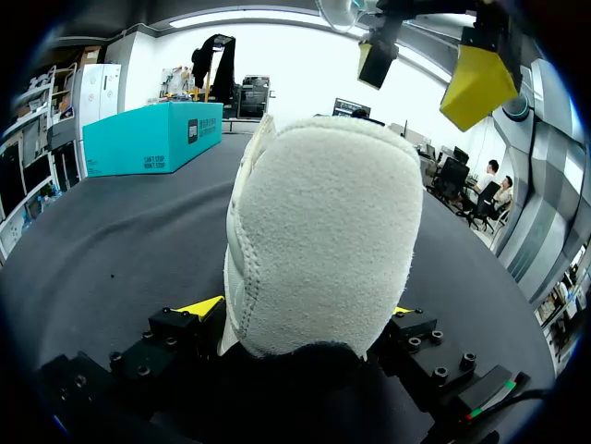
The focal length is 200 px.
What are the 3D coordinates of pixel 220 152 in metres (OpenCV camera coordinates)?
(-0.196, -0.199, 0.468)

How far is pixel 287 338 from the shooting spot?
55mm

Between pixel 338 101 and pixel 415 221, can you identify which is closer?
pixel 415 221

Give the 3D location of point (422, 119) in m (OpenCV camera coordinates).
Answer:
(2.372, -1.967, 2.614)

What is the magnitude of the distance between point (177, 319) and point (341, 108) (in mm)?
3225

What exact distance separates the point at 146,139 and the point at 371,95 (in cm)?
330.6

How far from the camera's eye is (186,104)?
29.9cm

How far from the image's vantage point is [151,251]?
0.148 metres

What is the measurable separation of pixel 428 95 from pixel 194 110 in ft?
13.090

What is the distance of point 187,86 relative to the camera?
2167 millimetres

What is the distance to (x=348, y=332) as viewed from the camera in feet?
0.175

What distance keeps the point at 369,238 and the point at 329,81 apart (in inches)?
126.45

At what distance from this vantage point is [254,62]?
2.085 m

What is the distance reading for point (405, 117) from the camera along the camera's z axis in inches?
103.43

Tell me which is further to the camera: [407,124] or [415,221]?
[407,124]

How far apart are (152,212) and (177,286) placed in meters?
0.131

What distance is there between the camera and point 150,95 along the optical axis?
2.073 m

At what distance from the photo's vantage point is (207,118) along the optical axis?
0.436 m

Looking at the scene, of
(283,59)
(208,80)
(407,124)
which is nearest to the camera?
(208,80)

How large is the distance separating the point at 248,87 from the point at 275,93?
510 mm

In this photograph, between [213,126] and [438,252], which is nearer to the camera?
[438,252]

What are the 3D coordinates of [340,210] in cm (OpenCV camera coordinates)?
(1.1, -0.4, 4.6)

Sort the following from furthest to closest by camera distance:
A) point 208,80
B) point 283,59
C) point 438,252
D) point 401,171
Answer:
point 283,59 > point 208,80 > point 438,252 > point 401,171
